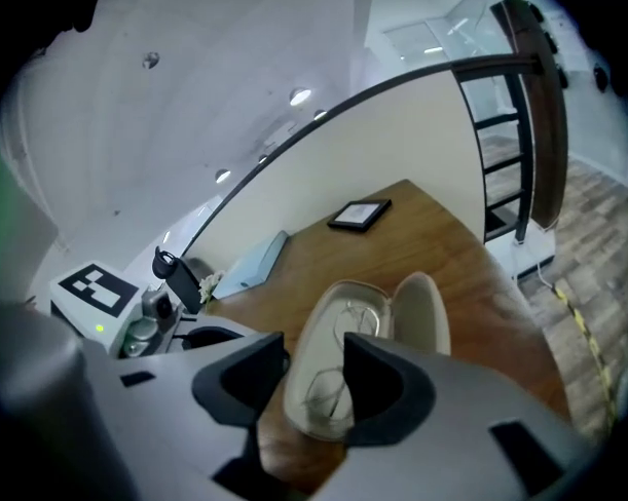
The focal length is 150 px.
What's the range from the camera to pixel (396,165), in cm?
39.4 cm
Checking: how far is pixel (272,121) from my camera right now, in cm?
434.5 cm
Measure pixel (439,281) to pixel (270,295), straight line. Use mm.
350 mm
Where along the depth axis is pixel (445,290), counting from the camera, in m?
0.150 m
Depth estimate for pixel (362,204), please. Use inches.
16.6 in
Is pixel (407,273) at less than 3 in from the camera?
No
